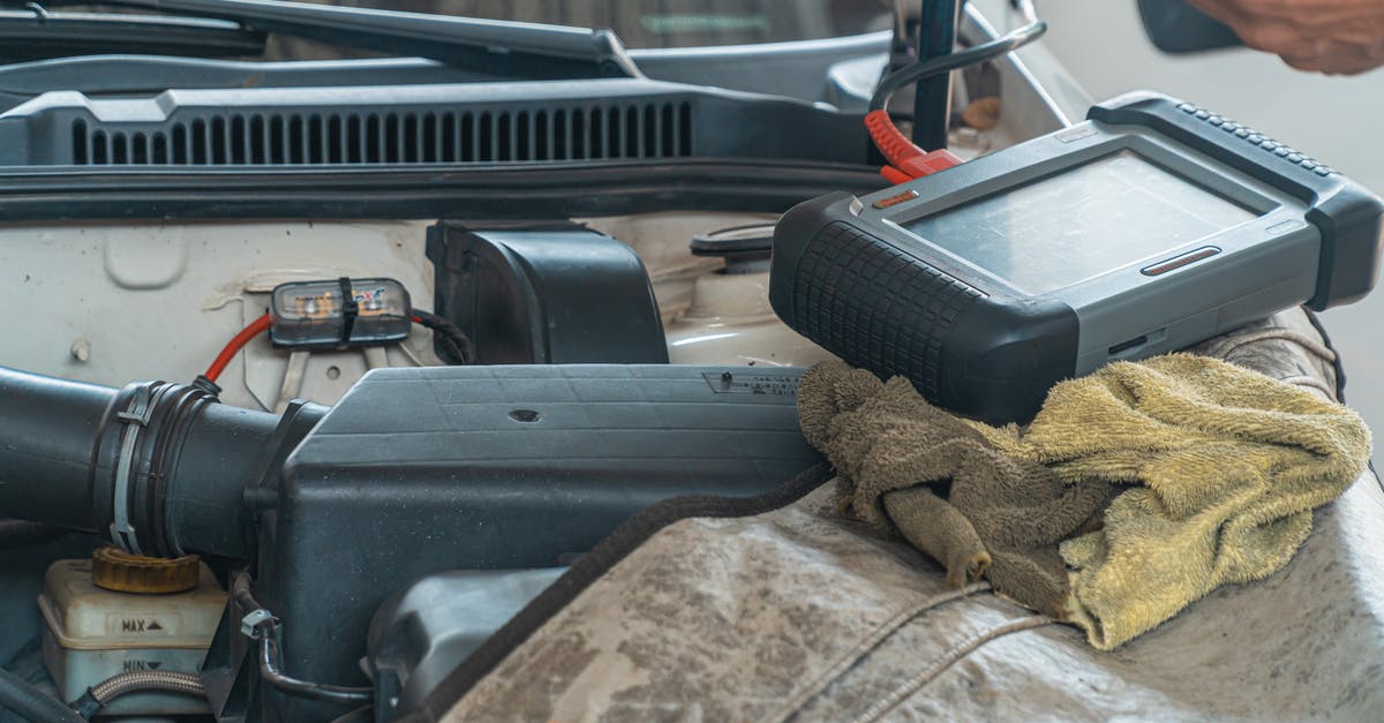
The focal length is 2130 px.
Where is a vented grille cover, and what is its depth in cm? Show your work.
Position in the image: (396, 138)
Opposite edges: (72, 143), (691, 130)
Size in pixels = √((691 - 72)² + (143 - 130)²) = 619 px
True size ≈ 42.6 cm
Depth = focal length × true size / size in pixels = 2130 × 42.6 / 619 = 146.6 cm
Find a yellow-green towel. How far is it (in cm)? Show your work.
Position in the image: (1165, 475)
Opposite edges: (837, 471), (1352, 480)
Size in pixels = √((1352 - 837)² + (480 - 471)²) = 515 px
True size ≈ 23.7 cm
Depth = focal length × true size / size in pixels = 2130 × 23.7 / 515 = 98.0 cm
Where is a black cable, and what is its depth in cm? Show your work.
Position in the image: (955, 61)
Opposite edges: (870, 100), (1046, 25)
Size in pixels = √((1046 - 870)² + (100 - 25)²) = 191 px
True size ≈ 12.6 cm
Depth = focal length × true size / size in pixels = 2130 × 12.6 / 191 = 140.5 cm
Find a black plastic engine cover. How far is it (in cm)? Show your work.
Position in the image: (547, 296)
Opposite edges: (434, 263), (660, 324)
Size in pixels = √((660 - 434)² + (324 - 263)²) = 234 px
True size ≈ 14.7 cm
Depth = focal length × true size / size in pixels = 2130 × 14.7 / 234 = 133.8 cm
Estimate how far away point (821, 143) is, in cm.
154.2
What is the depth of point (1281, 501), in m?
0.98
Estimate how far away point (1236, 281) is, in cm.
107.8
